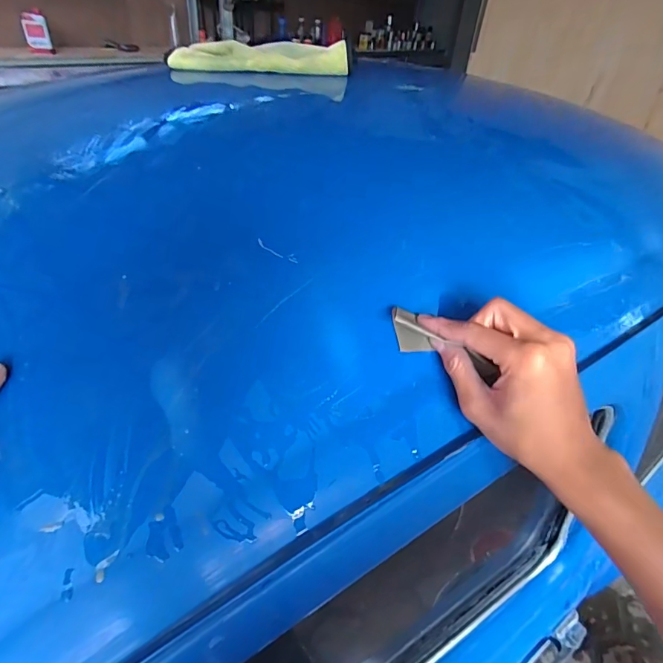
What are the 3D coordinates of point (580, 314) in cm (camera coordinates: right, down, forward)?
(23.2, -1.6, 39.9)

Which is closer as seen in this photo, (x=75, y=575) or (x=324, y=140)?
(x=75, y=575)

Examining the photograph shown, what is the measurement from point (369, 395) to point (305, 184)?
21.9cm

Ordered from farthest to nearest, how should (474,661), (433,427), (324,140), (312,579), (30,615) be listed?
1. (474,661)
2. (324,140)
3. (433,427)
4. (312,579)
5. (30,615)

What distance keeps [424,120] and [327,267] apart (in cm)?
31.0

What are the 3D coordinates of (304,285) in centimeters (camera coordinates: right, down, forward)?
(-2.1, -3.5, 32.6)

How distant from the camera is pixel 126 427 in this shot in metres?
0.259

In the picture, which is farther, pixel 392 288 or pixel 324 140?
pixel 324 140

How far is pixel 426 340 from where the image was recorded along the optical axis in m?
0.331

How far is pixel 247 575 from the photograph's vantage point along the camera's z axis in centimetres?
25.0

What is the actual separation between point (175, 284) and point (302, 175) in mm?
181

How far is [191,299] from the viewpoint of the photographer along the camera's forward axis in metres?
0.306

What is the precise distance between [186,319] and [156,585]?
0.161 meters

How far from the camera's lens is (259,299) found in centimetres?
31.4

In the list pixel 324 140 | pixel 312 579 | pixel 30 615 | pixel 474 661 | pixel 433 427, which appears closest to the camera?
pixel 30 615

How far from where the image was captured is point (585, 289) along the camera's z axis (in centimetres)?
41.7

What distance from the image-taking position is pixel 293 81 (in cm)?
65.6

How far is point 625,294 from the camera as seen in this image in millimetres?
434

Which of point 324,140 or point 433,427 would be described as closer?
point 433,427

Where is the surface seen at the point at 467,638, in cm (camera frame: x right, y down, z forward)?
(17.2, 38.9, 54.1)

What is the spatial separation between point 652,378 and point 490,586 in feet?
1.112

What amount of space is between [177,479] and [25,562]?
0.273 ft

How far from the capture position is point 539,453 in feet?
0.888
